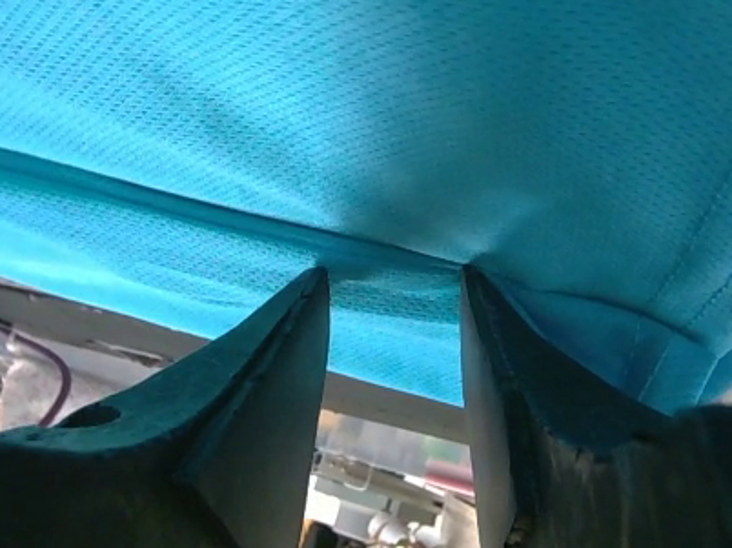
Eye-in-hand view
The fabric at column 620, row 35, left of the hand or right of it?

Hmm, right.

